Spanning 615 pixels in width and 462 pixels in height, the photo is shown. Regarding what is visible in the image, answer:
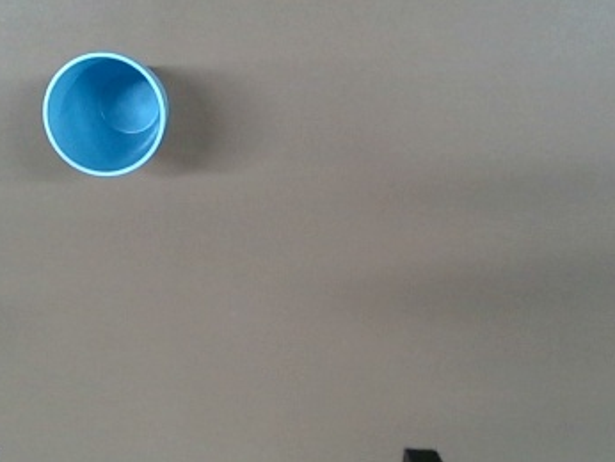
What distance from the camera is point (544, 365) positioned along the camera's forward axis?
615mm

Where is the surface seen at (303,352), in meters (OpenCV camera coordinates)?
(-0.005, 0.104, 0.593)

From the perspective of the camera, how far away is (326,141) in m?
0.552

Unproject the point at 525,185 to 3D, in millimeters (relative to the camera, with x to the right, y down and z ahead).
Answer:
(176, -37, 574)

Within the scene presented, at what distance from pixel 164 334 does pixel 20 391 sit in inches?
5.39

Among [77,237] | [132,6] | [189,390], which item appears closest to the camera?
[132,6]

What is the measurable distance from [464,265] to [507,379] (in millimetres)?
112

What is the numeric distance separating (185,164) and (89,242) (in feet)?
0.337

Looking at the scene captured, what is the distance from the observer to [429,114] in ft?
1.815

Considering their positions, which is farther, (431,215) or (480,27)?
(431,215)

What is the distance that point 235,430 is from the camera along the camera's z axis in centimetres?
60.6

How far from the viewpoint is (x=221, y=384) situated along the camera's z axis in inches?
23.39

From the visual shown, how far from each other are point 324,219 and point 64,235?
0.699 feet

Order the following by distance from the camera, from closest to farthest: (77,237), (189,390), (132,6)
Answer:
1. (132,6)
2. (77,237)
3. (189,390)

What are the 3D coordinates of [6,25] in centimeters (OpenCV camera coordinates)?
(-23.1, -15.8, 50.5)

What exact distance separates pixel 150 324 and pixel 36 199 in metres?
0.139

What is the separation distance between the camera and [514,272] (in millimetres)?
592

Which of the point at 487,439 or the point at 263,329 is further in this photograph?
the point at 487,439

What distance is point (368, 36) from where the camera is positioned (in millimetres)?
533

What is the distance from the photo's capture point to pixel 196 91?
532 millimetres

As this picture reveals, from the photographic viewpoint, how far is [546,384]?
0.619 m

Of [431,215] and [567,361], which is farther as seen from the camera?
[567,361]

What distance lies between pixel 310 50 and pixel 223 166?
0.114 metres
